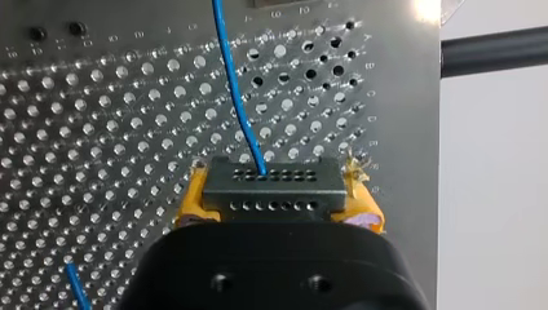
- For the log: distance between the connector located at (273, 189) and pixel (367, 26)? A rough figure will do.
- Between the connector located at (273, 189) and pixel (367, 26), the distance is 197 millimetres.
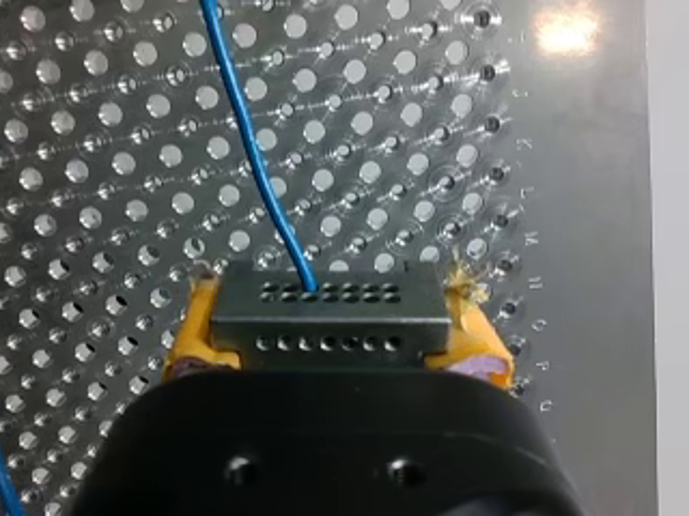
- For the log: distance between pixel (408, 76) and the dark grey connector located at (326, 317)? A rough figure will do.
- Between pixel (408, 76) and the dark grey connector located at (326, 317), the distance is 170 millimetres.
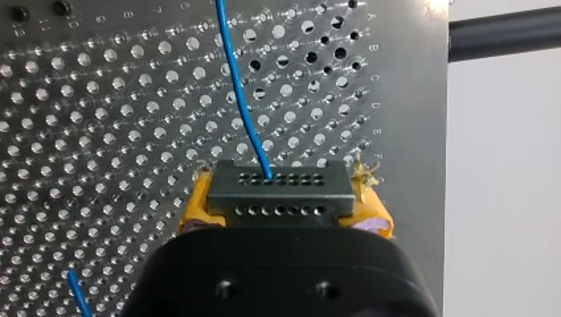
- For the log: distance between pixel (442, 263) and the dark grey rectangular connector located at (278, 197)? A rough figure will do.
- Between pixel (442, 263) and the dark grey rectangular connector located at (278, 197), the distance is 272 millimetres.
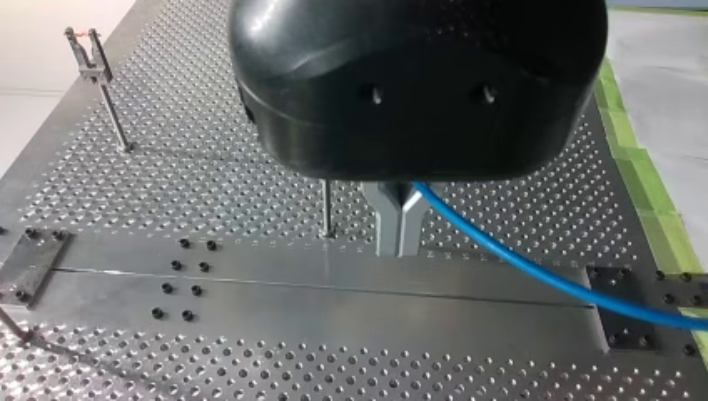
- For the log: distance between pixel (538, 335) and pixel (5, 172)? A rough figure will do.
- Between pixel (538, 335) and pixel (5, 172), the distance is 662 millimetres.
